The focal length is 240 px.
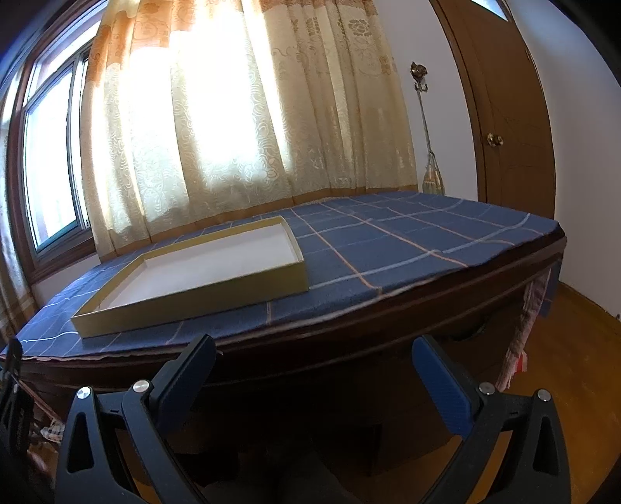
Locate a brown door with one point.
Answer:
[505,116]

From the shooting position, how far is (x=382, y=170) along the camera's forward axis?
70.6 cm

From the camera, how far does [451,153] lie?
28.88 inches

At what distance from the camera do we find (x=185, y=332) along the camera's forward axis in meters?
0.186

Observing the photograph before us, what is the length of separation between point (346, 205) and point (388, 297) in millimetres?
457

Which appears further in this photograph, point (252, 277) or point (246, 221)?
point (246, 221)

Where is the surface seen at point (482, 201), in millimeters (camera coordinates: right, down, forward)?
(742, -291, 829)

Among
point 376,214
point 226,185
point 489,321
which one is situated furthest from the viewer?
point 226,185

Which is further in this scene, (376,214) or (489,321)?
(376,214)

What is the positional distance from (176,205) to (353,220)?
54.8 cm

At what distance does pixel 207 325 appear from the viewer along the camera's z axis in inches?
7.57

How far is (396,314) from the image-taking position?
0.187 m

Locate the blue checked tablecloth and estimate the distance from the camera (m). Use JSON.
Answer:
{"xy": [408, 240], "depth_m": 0.298}

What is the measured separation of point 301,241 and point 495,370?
488 millimetres

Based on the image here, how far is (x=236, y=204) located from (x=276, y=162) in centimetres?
17.4

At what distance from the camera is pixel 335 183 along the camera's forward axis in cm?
70.4

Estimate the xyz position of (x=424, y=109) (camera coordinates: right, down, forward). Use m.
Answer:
(0.403, -0.574, 0.658)

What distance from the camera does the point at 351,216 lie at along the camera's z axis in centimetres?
47.2

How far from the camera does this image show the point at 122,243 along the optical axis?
641mm
